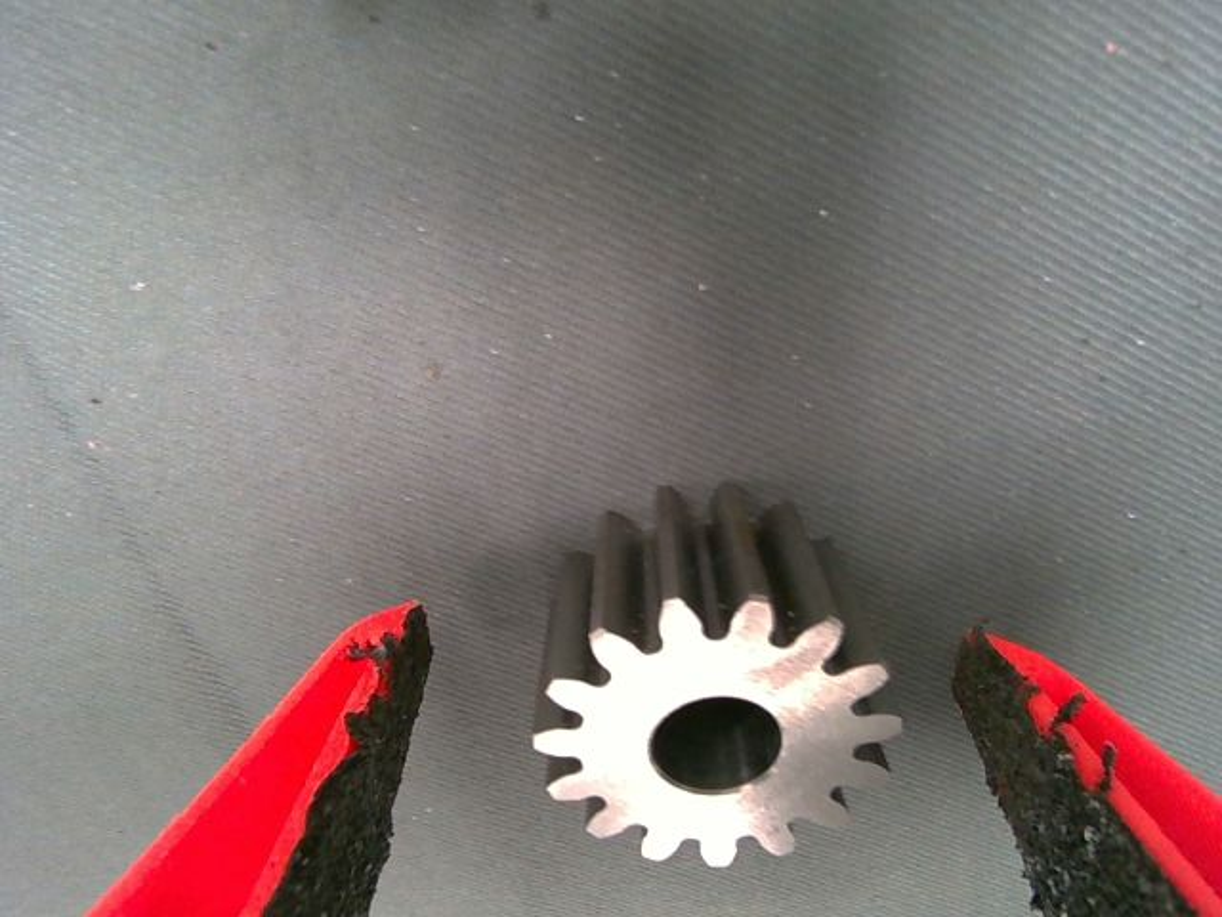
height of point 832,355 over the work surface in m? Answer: 0.000 m.
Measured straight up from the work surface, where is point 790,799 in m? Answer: 0.028 m.
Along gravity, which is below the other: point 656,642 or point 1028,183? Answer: Point 1028,183.
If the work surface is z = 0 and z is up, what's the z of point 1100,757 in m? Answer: 0.036 m.
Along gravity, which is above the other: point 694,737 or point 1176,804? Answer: Point 1176,804.
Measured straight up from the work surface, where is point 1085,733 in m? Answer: 0.033 m.
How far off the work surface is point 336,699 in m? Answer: 0.030 m.
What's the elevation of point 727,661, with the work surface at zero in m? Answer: 0.027 m.
